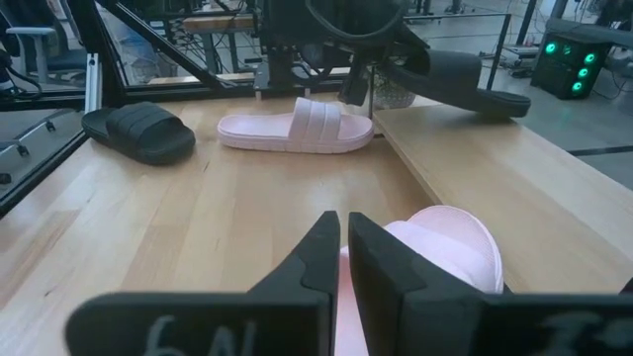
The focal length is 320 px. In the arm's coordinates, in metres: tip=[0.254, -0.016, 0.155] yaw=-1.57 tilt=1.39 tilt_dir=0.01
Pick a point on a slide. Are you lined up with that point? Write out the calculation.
Slide: at (460, 81)
Going straight down, the gripper lands: below the picture
Offset right in the picture ≈ 0.178 m
Offset up in the picture ≈ 0.350 m
Picture right, in the arm's axes = (cos(yaw), sin(yaw)) = (cos(-1.57), sin(-1.57)) = (0.001, -1.000)
Picture up, in the arm's axes = (-sin(yaw), cos(yaw)) = (1.000, 0.001)
Move = offset right × picture right + offset up × picture up = 0.178 × (0.001, -1.000) + 0.350 × (1.000, 0.001) = (0.350, -0.178) m
New position = tip + move = (0.254, -0.016) + (0.350, -0.178) = (0.604, -0.194) m
Distance to move = √(0.350² + (-0.178)²) = 0.393 m
Lined up (within 0.02 m)? 0.393 ≥ 0.02, so no
